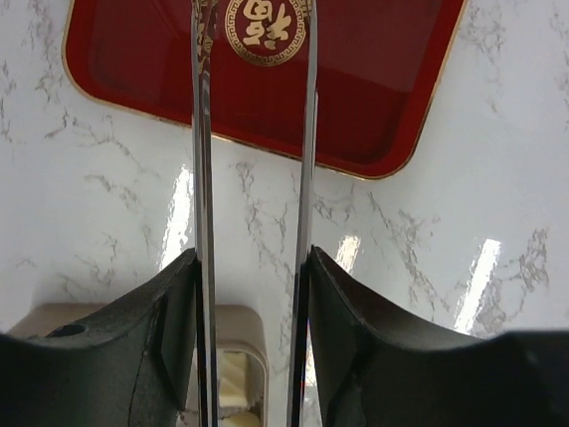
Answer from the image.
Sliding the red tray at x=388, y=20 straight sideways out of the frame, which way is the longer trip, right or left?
Left.
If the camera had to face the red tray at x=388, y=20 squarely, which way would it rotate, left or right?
Right.
